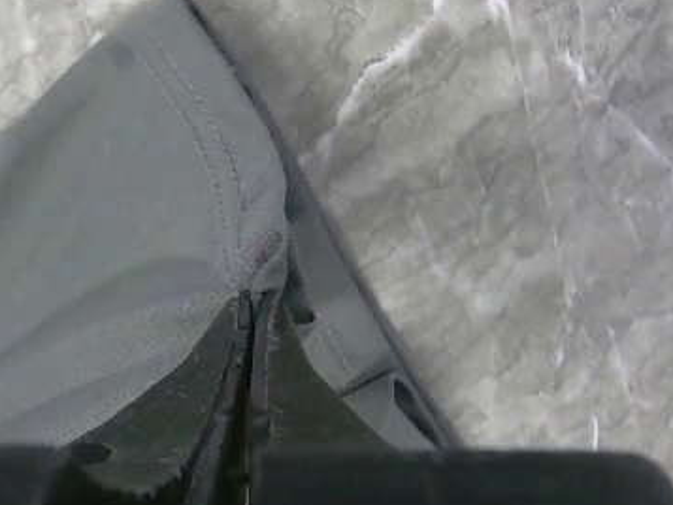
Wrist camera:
So how far away from us is the hem at (215, 153) in this picture?
About 0.216 metres

How far is it from pixel (2, 296) over to the hem at (215, 153)?
About 0.084 metres

How far is pixel (44, 170) from me, looking through this camera?
About 0.221 metres

What distance is there between pixel (568, 138) and pixel (624, 383)?
About 0.077 metres

